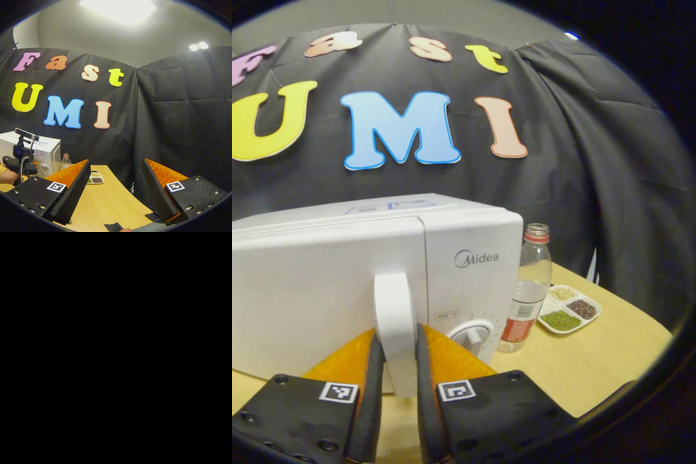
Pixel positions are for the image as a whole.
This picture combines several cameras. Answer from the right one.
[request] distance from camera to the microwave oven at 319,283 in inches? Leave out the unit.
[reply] 4
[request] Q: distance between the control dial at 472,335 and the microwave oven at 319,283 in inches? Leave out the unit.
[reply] 5
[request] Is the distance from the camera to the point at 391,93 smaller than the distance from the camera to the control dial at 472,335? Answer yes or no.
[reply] no
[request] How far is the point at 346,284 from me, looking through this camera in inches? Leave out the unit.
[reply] 4
